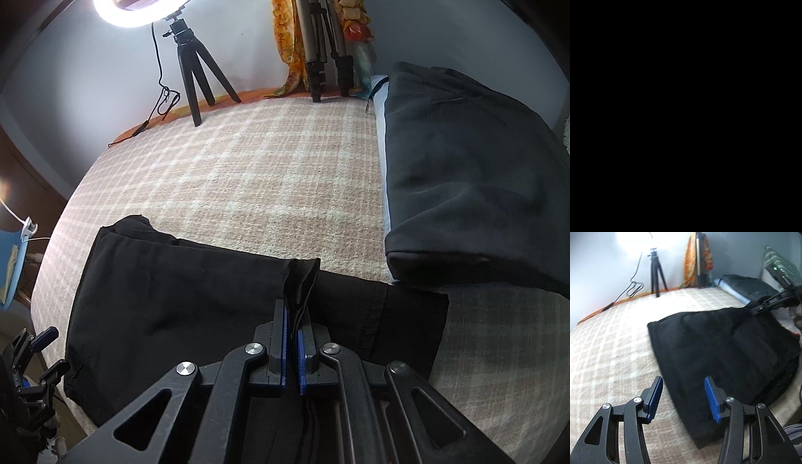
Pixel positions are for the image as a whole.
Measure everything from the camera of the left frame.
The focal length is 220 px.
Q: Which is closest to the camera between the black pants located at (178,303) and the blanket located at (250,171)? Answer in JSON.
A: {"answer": "black pants"}
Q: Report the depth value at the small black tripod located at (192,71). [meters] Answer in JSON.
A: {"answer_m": 0.260}
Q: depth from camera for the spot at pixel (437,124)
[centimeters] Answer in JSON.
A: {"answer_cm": 13.8}
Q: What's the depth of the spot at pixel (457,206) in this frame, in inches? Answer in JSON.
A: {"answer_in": 3.7}
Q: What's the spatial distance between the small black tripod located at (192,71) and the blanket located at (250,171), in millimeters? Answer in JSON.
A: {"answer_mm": 248}
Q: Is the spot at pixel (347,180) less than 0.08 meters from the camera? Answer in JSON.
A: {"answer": false}
